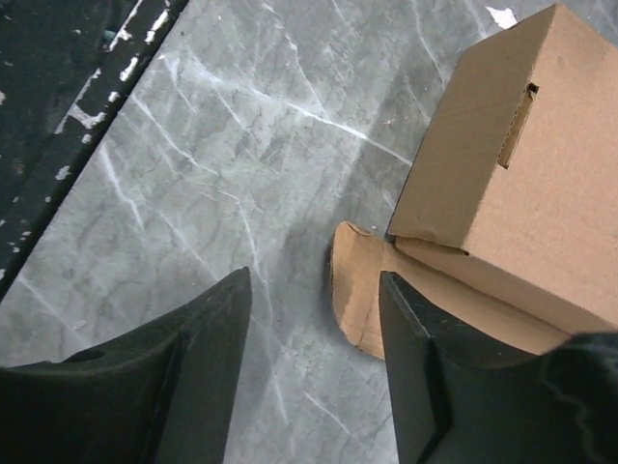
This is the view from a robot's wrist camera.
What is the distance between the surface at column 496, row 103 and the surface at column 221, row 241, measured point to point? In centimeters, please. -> 11.4 centimeters
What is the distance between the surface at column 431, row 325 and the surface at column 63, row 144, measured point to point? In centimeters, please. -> 13.6 centimeters
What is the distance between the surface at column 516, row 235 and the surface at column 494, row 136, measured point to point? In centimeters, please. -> 3.4 centimeters
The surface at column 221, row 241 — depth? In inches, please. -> 6.6 inches
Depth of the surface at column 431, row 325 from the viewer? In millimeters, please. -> 91 millimeters
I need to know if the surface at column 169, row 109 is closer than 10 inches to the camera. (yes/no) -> yes
